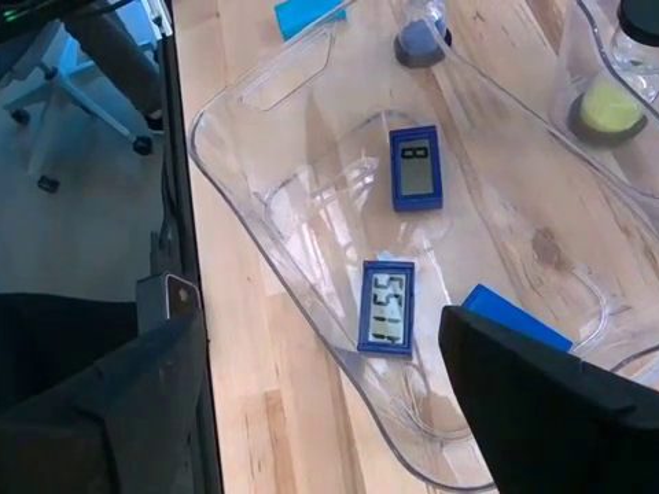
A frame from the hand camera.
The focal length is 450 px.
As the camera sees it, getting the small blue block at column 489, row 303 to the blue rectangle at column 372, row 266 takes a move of 2.6 inches to the left, 0.9 inches up and 1.2 inches forward.
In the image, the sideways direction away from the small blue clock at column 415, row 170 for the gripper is left.
